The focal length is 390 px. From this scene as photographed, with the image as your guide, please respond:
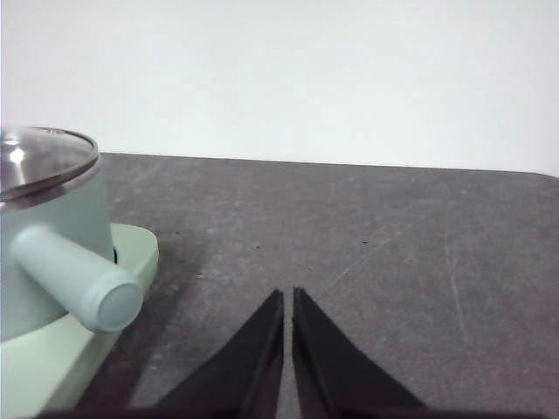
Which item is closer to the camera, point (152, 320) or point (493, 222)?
point (152, 320)

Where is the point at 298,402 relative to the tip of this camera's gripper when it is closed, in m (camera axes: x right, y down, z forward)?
(0.007, 0.103, 0.146)

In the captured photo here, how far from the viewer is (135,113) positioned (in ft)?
2.354

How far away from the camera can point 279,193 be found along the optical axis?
0.595 metres

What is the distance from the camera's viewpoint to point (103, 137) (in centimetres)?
74.0

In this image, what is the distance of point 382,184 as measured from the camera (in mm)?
643

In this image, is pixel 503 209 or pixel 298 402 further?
pixel 503 209

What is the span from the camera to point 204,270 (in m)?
0.405

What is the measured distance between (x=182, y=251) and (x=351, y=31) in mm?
444

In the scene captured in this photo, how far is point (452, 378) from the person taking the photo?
291 mm

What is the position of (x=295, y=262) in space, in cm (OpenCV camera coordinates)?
(1.0, 5.9, 42.4)

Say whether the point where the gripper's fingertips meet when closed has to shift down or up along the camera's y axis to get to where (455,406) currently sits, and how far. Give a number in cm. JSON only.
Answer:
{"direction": "down", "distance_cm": 10.5}

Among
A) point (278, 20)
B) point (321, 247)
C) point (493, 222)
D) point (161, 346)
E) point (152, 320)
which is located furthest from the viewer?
point (278, 20)

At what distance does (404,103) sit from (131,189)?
46.9 cm

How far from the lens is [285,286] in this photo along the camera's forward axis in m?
0.384

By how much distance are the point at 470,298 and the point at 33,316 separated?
0.357m

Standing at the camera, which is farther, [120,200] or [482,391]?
[120,200]

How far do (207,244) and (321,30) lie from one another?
15.94 inches

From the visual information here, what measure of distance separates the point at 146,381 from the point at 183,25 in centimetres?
56.3

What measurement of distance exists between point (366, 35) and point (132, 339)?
21.97 inches

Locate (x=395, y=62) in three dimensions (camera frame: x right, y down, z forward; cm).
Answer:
(17.9, -24.0, 65.0)

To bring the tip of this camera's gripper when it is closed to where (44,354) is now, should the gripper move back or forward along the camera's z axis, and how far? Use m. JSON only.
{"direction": "forward", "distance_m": 0.105}

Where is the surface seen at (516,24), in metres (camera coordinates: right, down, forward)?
(0.357, -0.285, 0.611)

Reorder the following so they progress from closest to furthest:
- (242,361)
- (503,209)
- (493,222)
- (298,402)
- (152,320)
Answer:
(242,361) < (298,402) < (152,320) < (493,222) < (503,209)

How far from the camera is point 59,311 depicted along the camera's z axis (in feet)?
0.834

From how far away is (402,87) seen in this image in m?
0.667

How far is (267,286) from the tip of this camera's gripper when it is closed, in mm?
265
